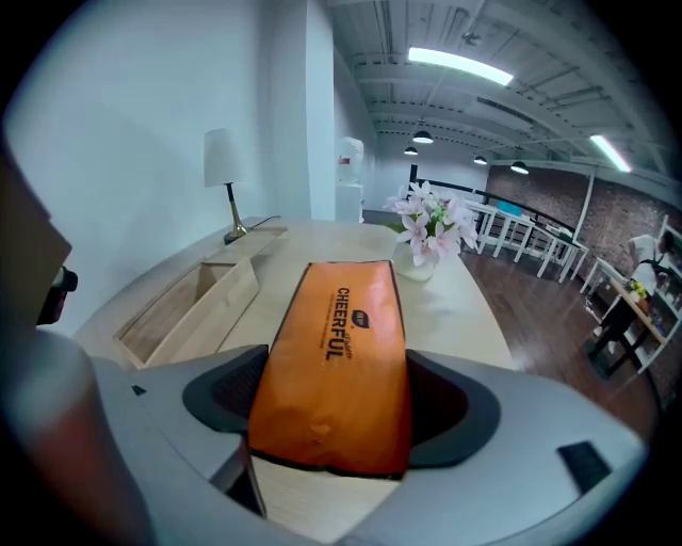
depth separation point (259,356) to point (206,247) = 39 centimeters
the pack located at (335,363)/point (353,150) closer to camera = the pack located at (335,363)
depth at point (471,151) = 311 centimeters
point (203,242) vs point (403,368) nearer = point (403,368)
camera depth of point (383,132) = 358 centimeters
Euclidean the pack located at (335,363)–point (403,368) = 4 centimeters
